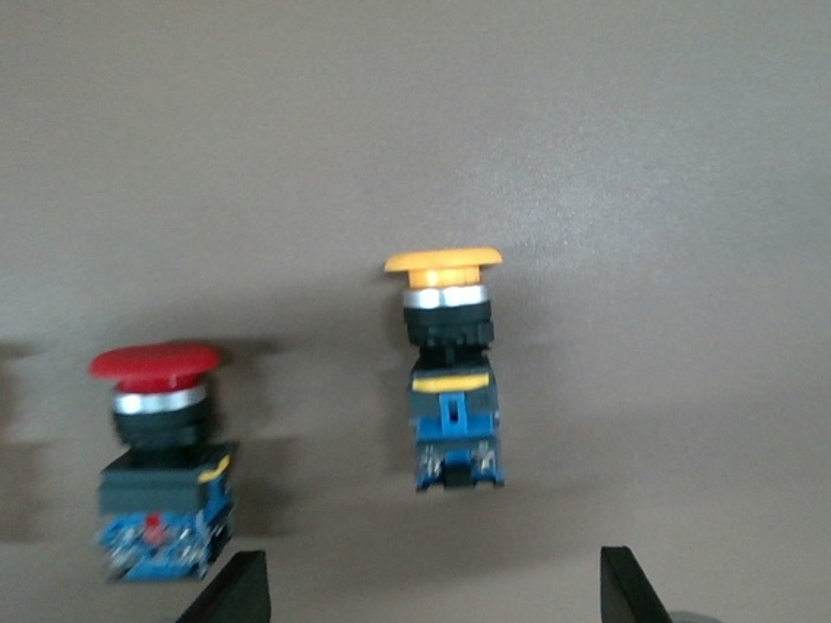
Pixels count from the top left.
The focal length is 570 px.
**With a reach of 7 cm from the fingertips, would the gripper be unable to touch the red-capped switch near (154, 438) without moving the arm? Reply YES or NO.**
YES

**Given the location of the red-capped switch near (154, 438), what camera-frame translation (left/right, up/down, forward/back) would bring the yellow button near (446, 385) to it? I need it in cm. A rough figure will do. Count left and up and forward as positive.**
(10, -2, 1)

